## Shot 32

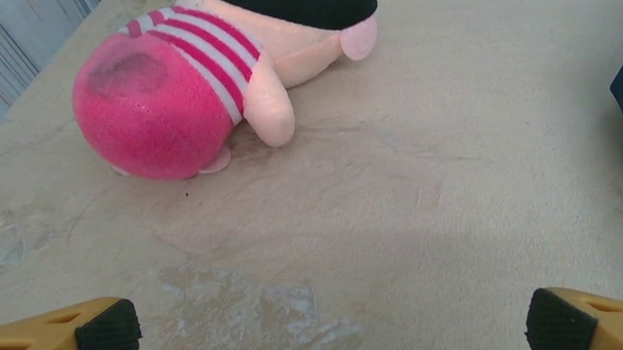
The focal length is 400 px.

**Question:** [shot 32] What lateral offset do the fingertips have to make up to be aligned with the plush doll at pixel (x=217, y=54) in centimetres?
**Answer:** Left: 5.3 cm.

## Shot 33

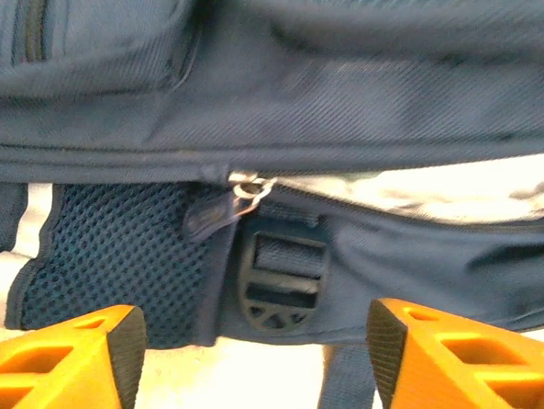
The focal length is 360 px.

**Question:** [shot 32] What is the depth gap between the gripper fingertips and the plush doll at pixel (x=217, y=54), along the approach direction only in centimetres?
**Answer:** Approx. 12.4 cm.

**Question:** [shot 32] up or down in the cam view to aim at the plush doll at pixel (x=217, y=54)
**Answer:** Up.

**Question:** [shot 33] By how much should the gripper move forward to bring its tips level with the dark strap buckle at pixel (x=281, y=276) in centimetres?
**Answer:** Approx. 3.9 cm.

